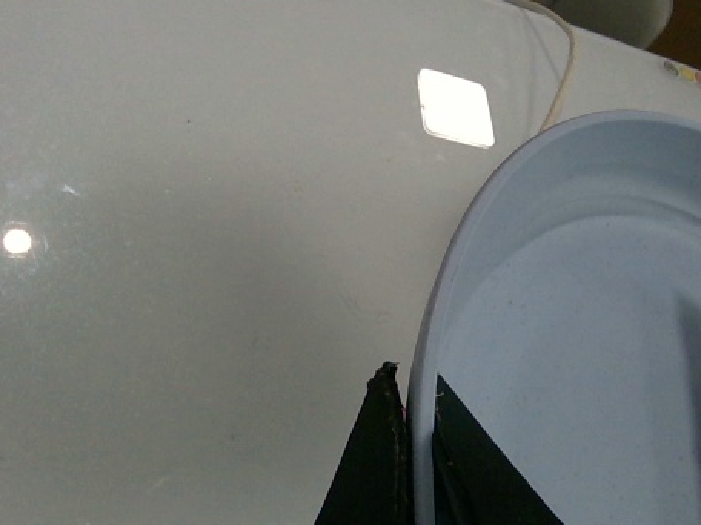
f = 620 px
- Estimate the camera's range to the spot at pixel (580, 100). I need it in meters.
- about 0.648 m
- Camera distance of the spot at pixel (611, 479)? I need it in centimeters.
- about 12.7 cm
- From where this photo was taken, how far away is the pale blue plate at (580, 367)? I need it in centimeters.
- about 13.7 cm
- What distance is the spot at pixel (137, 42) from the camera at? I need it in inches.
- about 17.5 in
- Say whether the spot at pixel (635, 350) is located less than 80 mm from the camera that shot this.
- no
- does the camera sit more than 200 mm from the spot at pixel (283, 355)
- yes
